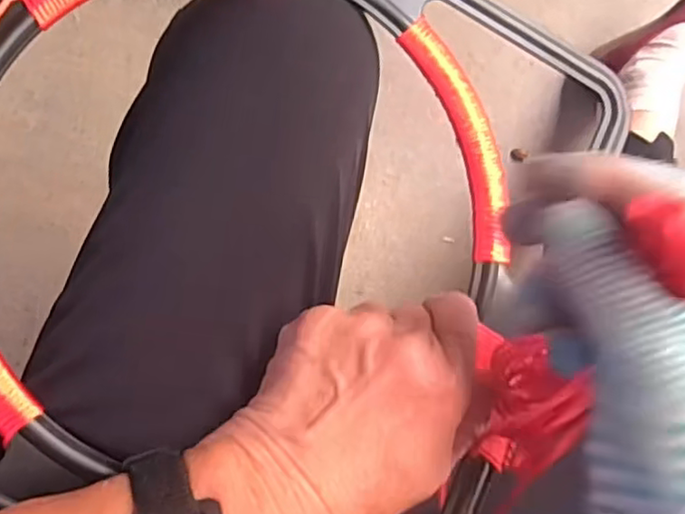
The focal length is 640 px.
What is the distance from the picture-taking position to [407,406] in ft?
0.84

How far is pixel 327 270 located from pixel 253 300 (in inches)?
2.11

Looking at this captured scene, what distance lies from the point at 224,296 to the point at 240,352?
0.085ft

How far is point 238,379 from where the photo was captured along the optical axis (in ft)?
0.92

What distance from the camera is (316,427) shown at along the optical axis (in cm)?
25.0

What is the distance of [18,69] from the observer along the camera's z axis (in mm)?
705

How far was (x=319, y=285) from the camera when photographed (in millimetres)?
320

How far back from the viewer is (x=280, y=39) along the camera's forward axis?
0.935ft

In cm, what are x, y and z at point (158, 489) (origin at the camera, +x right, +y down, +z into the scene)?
(-6.9, 8.5, 23.2)

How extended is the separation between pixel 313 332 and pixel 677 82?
652 millimetres

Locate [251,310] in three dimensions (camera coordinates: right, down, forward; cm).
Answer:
(-4.3, 2.3, 28.2)

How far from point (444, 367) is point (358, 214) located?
21.82 inches

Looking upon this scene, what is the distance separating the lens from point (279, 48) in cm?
28.4

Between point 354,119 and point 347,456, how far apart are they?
156mm

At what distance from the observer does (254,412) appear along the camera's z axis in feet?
0.86

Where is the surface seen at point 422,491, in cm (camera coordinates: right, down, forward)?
(2.9, 9.2, 26.7)

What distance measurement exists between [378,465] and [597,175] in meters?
0.13

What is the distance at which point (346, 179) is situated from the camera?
0.32m
